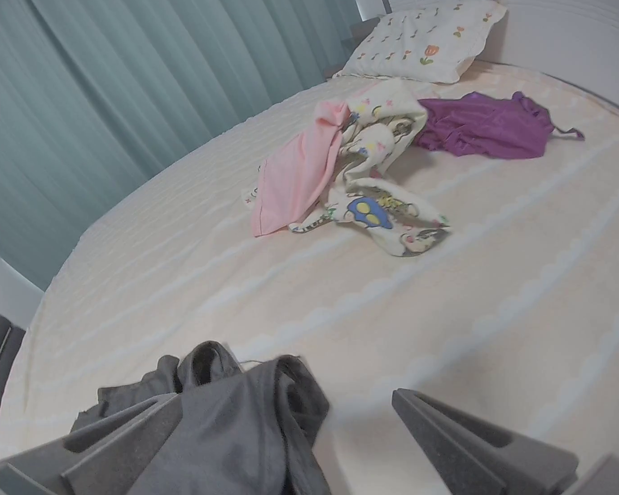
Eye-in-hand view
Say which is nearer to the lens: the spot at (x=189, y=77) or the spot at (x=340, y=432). The spot at (x=340, y=432)
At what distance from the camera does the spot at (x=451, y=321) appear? 0.159 meters
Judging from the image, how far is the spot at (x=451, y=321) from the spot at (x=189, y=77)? 1.564 meters
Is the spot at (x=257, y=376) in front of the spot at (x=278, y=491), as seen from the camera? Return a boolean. False
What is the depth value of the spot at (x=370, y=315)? 0.184 meters
